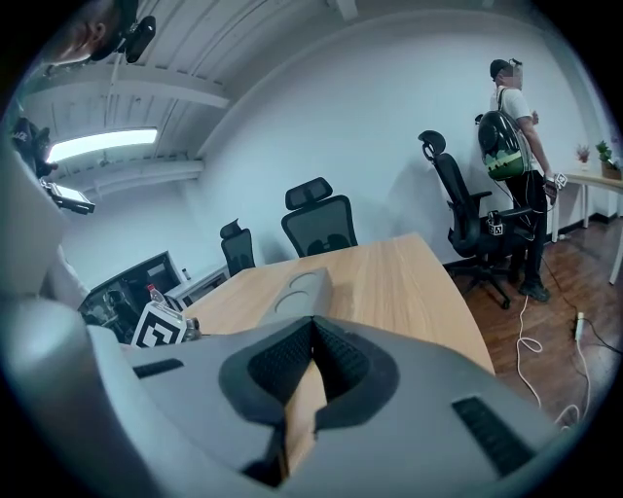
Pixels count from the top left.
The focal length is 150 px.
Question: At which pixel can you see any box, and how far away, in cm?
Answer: x=300, y=289, 34.6 cm

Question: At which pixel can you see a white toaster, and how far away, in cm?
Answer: I can't find the white toaster in this picture.

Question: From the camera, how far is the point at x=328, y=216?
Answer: about 104.8 cm

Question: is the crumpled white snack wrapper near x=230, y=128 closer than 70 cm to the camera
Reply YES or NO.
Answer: I don't see the crumpled white snack wrapper anywhere in the frame.

